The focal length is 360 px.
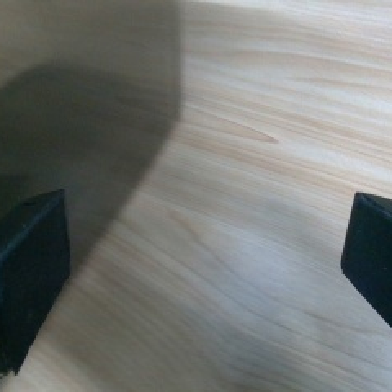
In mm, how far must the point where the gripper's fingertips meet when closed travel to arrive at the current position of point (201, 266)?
35

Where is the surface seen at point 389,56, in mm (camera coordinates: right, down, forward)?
(106, -77, 203)

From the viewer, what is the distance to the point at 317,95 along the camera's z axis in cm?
19.0

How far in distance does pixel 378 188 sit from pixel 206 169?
74 mm

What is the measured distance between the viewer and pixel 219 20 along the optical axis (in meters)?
0.237

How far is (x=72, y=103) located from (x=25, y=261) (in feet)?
0.506

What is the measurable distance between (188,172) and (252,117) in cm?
4.7

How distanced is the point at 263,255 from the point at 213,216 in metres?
0.027

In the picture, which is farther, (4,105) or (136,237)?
(4,105)

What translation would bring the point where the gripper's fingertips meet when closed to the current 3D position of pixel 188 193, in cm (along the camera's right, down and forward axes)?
(-0.4, -0.8, 4.8)

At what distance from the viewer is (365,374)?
0.117 meters

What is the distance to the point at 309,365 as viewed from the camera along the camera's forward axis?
0.119m

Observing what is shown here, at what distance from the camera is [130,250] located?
147mm

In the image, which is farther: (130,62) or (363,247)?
(130,62)

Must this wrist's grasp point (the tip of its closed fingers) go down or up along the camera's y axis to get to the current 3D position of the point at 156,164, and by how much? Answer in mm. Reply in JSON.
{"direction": "up", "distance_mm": 22}

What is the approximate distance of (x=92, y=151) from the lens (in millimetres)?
180

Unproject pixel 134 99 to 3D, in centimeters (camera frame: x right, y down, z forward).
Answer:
(-3.5, -5.5, 20.0)

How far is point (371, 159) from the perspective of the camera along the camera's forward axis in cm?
16.4

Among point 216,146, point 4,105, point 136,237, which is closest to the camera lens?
point 136,237

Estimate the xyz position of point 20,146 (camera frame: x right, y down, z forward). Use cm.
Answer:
(-9.5, -2.7, 18.6)

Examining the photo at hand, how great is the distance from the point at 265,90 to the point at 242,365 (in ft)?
0.452

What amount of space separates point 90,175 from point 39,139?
43 millimetres

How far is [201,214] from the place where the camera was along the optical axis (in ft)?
0.505

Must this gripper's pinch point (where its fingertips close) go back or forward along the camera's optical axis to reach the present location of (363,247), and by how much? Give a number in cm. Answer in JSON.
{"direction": "back", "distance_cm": 2.2}

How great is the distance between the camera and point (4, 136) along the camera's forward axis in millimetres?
191

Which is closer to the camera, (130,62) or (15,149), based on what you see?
(15,149)

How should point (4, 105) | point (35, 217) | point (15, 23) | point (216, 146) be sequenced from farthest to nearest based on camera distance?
point (15, 23) > point (4, 105) > point (216, 146) > point (35, 217)
